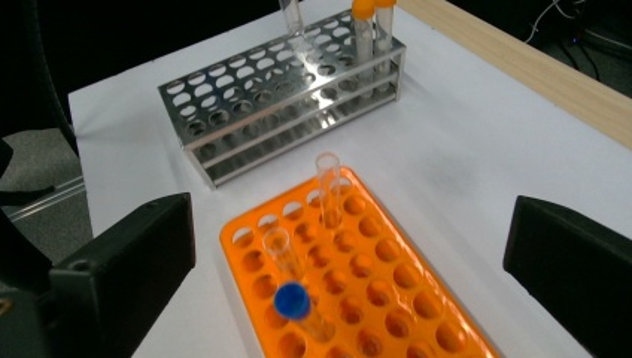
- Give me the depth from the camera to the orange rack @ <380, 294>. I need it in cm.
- 22.4 cm
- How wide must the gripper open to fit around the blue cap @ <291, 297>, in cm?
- 1.6 cm
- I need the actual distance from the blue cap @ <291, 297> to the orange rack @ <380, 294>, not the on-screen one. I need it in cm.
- 9.4 cm
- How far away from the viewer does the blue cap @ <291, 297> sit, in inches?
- 6.1 in
